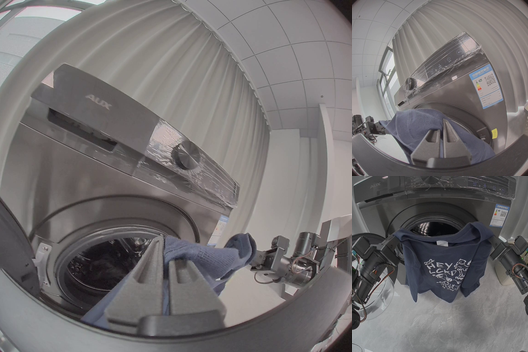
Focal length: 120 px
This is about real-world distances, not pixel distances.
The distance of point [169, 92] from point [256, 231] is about two hundred fifty-five centimetres.
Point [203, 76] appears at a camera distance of ninety-four centimetres.
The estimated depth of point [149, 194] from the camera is twenty-one centimetres.
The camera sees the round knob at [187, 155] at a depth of twenty-three centimetres.
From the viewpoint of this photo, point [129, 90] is fifty-nine centimetres away.
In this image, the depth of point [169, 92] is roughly seventy-five centimetres.
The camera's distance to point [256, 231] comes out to one hundred ninety centimetres.
